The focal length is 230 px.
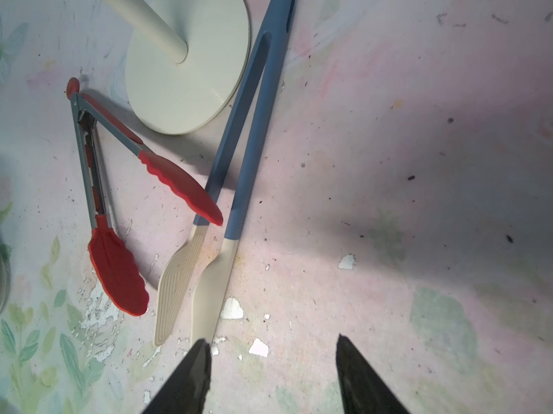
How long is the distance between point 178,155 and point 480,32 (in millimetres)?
235

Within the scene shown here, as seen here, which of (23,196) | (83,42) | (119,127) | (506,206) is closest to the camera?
(506,206)

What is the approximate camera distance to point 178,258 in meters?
0.177

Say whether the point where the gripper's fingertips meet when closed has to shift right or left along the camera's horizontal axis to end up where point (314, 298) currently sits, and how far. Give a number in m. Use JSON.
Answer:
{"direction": "right", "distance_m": 0.031}

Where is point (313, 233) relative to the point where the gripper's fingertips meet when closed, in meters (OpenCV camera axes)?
(0.031, -0.035, 0.082)

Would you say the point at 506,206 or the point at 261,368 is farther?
the point at 261,368

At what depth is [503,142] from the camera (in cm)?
14.6

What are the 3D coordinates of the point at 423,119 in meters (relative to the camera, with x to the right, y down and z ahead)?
(0.096, -0.053, 0.159)

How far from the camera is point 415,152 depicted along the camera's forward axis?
0.159 metres

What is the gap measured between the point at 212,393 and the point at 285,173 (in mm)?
185

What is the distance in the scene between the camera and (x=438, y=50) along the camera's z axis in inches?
6.29

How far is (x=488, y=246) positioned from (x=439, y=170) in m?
0.050

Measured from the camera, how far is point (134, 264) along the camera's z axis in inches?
8.71

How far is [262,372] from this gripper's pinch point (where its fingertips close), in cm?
11.1

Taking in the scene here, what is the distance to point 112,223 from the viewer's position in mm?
239

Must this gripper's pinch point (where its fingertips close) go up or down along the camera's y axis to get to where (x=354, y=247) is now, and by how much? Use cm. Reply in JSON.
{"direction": "up", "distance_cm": 2.7}

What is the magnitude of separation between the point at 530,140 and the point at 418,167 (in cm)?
5.7

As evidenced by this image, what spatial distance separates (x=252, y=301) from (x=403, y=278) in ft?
0.363

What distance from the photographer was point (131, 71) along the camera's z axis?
23.6cm

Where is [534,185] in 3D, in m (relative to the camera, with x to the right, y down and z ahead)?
(0.147, -0.012, 0.140)

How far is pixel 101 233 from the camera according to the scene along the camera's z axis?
216 mm

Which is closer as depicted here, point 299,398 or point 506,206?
point 506,206

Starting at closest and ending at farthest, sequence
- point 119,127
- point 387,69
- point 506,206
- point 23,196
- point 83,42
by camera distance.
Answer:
point 506,206
point 387,69
point 119,127
point 83,42
point 23,196

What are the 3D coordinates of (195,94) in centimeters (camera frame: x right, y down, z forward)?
(-7.3, -9.4, 21.0)

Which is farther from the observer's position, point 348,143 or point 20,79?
point 20,79

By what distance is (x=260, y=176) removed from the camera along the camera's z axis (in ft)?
0.629

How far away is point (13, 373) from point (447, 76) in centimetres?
54.3
